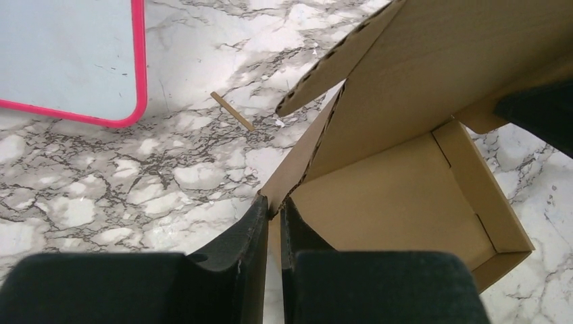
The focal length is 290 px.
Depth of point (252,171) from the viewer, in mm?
Roughly 248 millimetres.
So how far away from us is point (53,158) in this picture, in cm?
Close to 22.1 centimetres.
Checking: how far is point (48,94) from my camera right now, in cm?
19.5 centimetres.
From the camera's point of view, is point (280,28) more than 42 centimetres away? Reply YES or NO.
NO
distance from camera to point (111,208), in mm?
Maybe 220 millimetres.
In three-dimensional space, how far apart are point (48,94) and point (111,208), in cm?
Straight line: 8.8 centimetres.
